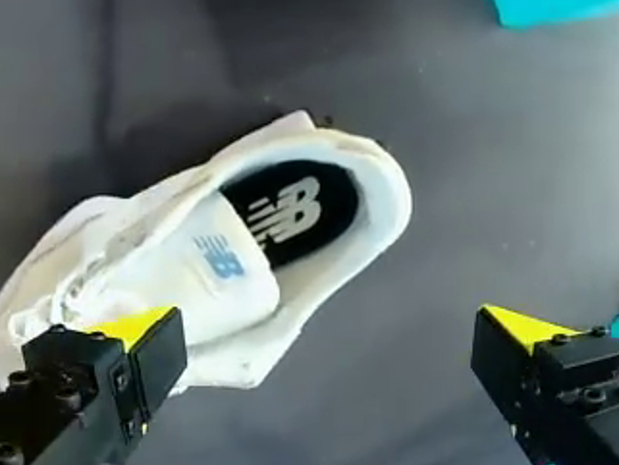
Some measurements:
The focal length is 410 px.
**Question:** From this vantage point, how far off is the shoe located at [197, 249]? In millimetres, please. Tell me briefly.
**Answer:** The shoe located at [197, 249] sits about 186mm away.

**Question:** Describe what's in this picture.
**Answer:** A white New Balance shoe with a black insole lies on a dark grey surface, with two black and yellow gripper jaws at the bottom of the frame and bits of teal at the right.

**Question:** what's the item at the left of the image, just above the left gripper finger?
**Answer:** a white sneaker

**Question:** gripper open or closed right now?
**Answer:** It's open, with the jaws well apart.

